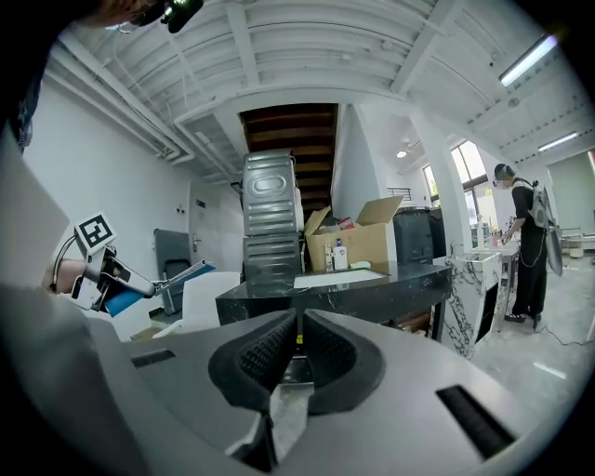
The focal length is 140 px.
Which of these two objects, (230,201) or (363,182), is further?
(230,201)

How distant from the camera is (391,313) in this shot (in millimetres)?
435

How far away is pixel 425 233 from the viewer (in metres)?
1.29

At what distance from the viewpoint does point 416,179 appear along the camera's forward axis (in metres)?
2.73

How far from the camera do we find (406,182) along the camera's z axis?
2.74 meters

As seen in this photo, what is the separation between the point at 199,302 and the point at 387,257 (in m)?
1.44

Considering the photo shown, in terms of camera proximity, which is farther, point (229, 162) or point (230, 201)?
point (230, 201)

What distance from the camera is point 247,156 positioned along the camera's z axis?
1.27 m

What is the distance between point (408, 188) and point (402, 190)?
8.73 inches

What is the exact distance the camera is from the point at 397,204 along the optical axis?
92.5cm

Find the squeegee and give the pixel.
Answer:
[182,274]

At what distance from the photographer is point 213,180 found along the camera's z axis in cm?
277.9

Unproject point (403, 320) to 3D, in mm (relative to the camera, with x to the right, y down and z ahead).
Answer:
(843, 666, 892)

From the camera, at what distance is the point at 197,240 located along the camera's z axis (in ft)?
7.98

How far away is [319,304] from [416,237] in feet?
4.94

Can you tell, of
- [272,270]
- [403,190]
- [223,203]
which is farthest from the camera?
[223,203]

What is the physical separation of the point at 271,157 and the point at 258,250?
36.40 inches

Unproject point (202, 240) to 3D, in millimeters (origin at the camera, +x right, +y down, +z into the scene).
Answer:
(-2025, 37, 2590)
